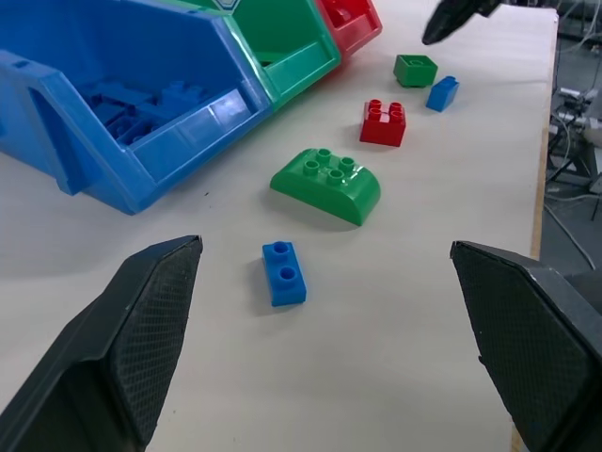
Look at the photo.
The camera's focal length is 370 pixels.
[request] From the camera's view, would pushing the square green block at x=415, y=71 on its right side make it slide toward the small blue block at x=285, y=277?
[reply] yes
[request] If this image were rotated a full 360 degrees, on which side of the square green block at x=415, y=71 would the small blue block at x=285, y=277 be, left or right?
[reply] left
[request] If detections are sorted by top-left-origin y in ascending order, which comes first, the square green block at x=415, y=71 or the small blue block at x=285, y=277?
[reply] the square green block
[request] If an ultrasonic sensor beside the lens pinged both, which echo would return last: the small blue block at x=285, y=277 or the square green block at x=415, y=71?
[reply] the square green block
